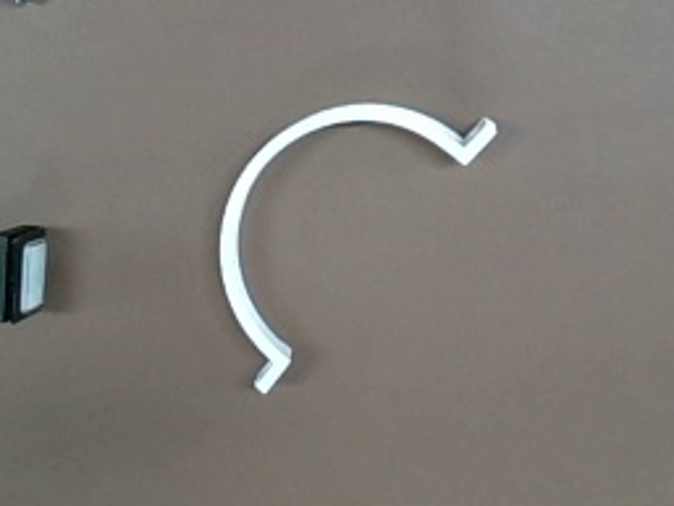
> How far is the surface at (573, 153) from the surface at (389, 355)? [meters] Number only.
0.157
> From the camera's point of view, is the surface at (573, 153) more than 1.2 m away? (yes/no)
no
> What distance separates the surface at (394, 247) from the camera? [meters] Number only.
0.584
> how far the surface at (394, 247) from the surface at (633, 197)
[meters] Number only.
0.138
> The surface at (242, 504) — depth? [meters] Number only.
0.619
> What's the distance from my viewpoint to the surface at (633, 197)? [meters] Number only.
0.575
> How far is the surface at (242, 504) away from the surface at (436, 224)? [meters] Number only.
0.205
